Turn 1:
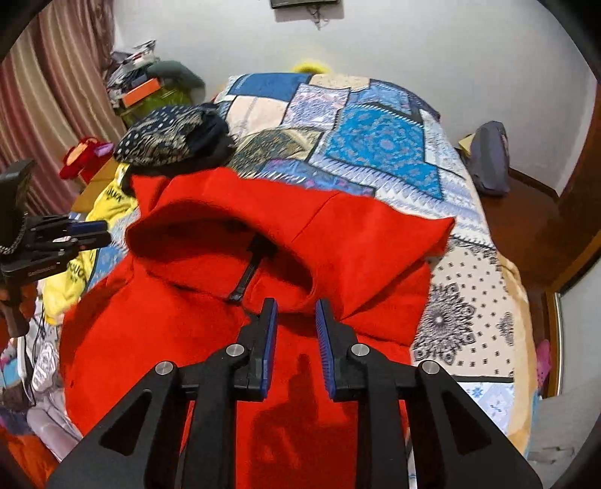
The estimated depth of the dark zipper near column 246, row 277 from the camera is 216 mm.
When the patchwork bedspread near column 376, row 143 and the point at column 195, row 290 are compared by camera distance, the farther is the patchwork bedspread near column 376, row 143.
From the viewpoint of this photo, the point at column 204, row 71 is 1275 mm away.
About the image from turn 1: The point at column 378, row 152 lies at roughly 420 mm from the camera.
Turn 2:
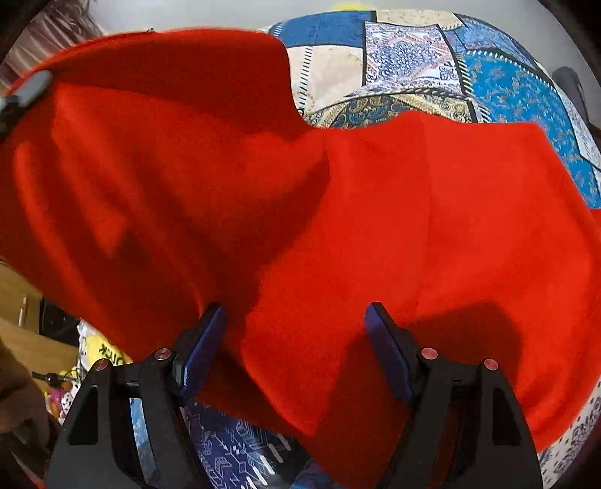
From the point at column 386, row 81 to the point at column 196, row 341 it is 395 mm.
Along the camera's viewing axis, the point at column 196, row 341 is 80 mm out.
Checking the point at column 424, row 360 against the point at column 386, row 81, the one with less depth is the point at column 424, row 360.
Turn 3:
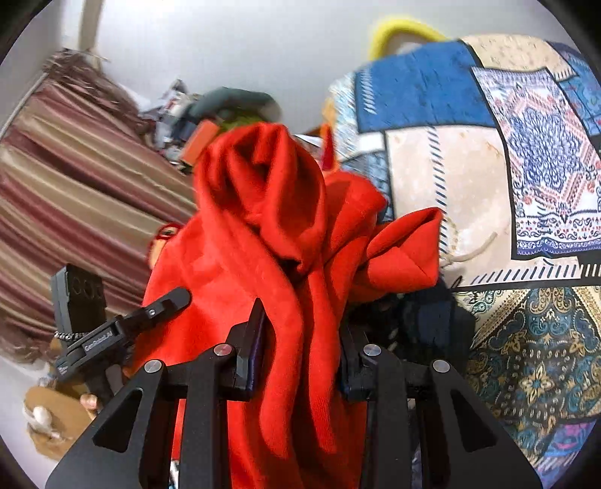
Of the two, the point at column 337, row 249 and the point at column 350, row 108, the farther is the point at column 350, row 108.
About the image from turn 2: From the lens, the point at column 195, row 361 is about 73 mm away.
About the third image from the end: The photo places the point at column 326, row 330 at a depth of 89 mm.
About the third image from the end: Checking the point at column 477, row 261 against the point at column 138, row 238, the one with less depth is the point at column 138, row 238.
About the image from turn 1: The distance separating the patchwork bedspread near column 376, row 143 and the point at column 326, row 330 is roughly 477 mm.
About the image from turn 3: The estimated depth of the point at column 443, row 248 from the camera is 213 mm.
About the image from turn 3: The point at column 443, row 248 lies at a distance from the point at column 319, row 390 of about 216 mm.
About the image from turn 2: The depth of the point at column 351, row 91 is 305 mm.
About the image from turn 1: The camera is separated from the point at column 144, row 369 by 145 mm.
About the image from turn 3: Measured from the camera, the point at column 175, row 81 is 1172 mm away.
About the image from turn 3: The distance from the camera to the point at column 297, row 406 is 74 mm.
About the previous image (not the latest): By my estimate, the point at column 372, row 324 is 103 mm from the camera.
